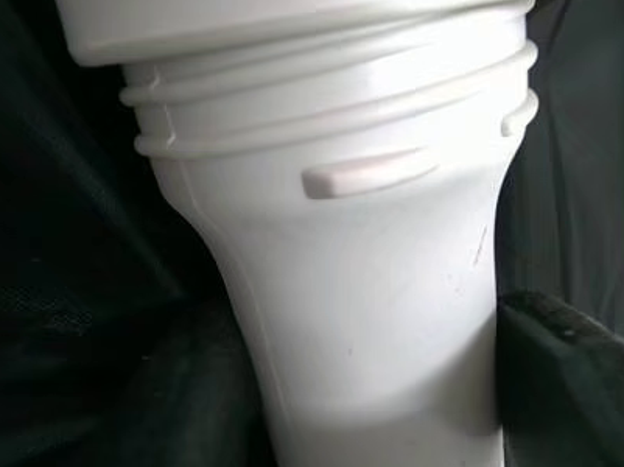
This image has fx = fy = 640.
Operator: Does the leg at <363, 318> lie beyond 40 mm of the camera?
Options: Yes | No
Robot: Yes
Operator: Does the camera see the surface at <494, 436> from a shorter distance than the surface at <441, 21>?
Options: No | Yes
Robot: No
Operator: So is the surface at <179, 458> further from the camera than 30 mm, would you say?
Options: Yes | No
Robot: Yes
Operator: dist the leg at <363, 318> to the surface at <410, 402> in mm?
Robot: 14 mm
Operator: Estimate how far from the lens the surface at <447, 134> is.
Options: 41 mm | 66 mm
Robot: 66 mm
